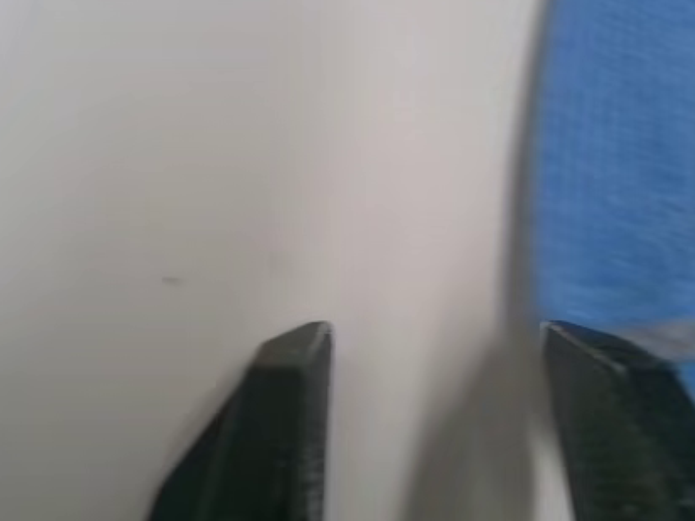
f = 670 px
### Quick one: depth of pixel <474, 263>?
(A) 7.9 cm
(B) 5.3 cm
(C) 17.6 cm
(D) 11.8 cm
(D) 11.8 cm

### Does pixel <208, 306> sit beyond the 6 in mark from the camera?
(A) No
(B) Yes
(A) No

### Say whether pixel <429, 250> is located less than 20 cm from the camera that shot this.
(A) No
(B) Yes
(B) Yes

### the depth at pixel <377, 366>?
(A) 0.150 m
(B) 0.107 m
(B) 0.107 m

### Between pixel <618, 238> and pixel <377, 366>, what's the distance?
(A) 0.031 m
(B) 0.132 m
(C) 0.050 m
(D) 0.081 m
(C) 0.050 m

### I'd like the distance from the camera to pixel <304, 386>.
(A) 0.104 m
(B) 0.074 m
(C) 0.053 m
(B) 0.074 m

